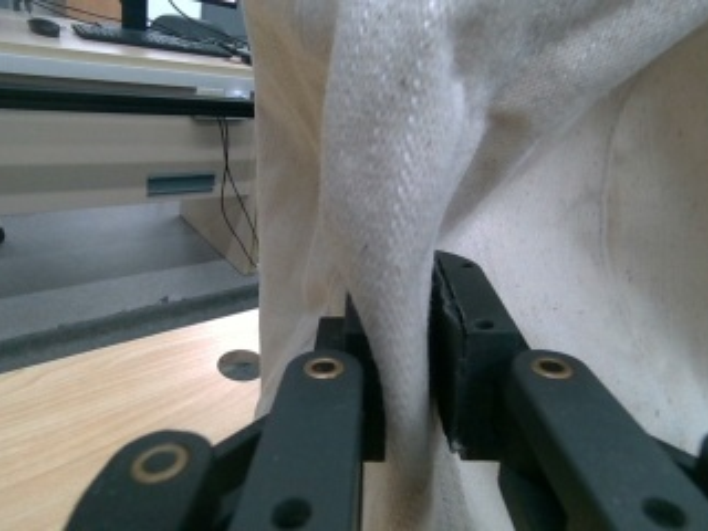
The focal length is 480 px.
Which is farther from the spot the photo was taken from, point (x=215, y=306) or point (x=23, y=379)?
Point (x=215, y=306) is the more distant one.
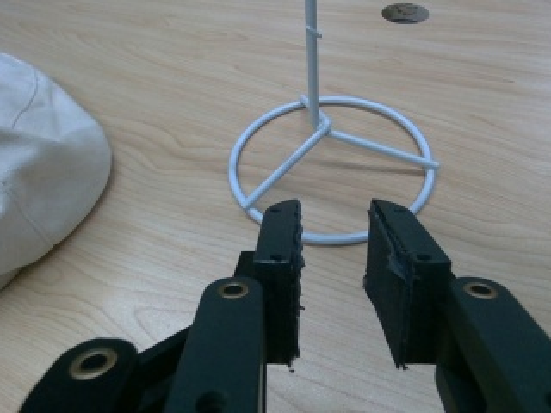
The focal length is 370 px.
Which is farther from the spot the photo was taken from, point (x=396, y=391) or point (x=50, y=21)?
Point (x=50, y=21) is the more distant one.
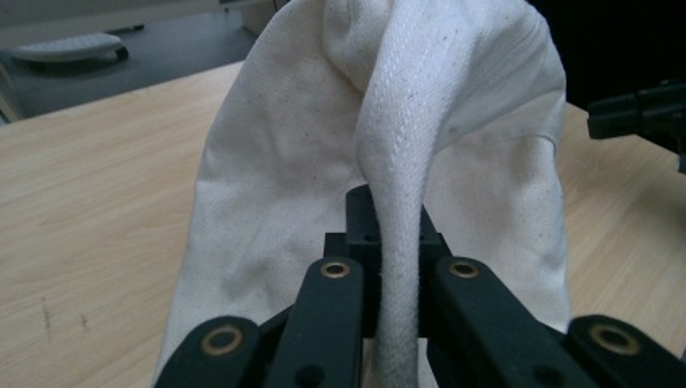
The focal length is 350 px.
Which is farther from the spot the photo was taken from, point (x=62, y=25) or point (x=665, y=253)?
Point (x=62, y=25) is the more distant one.
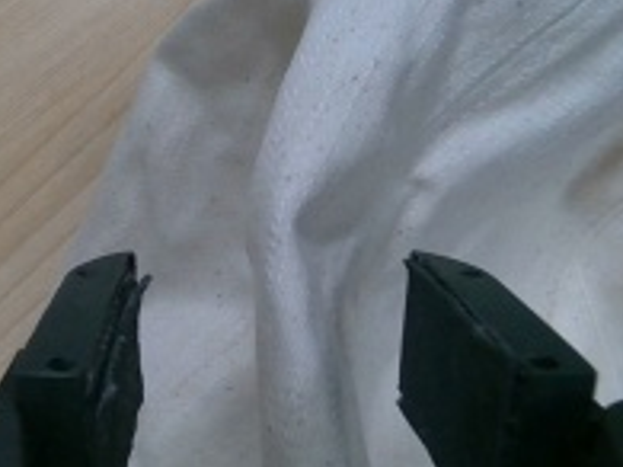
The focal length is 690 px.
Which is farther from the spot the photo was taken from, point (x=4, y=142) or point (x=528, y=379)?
Point (x=4, y=142) is the more distant one.
